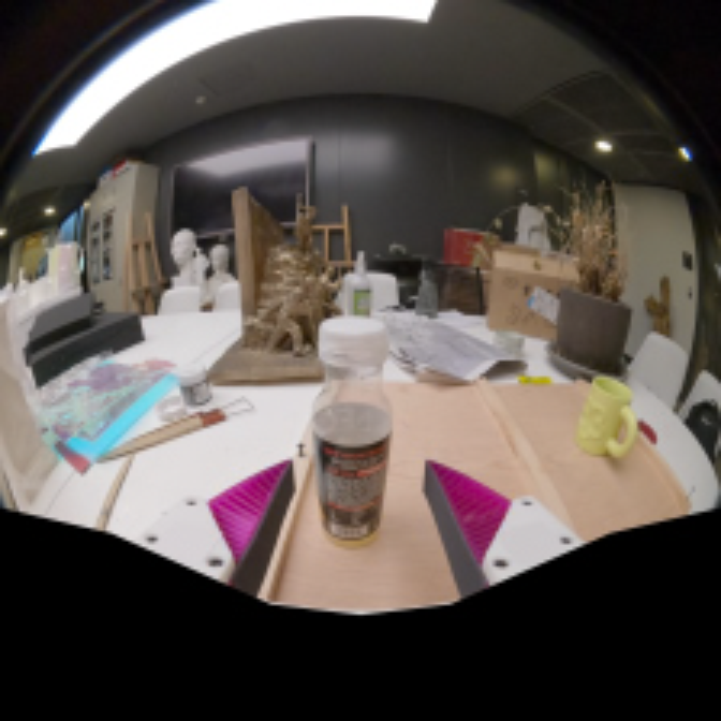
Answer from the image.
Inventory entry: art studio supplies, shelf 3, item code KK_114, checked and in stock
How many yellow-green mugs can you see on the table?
Just one
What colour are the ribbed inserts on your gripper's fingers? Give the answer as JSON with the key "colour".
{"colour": "magenta"}
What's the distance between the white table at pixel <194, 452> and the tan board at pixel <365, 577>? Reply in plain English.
Between the white table at pixel <194, 452> and the tan board at pixel <365, 577>, the distance is 10.6 inches.
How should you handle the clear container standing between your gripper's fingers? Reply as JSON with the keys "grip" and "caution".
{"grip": "close both fingers gently around the middle of its sides", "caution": "keep it upright and avoid squeezing hard enough to dent it"}
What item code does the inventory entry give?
KK_114
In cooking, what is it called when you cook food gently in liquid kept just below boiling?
Simmering
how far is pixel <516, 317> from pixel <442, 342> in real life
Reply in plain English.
Measured point to point, pixel <442, 342> and pixel <516, 317> are 13.8 inches apart.
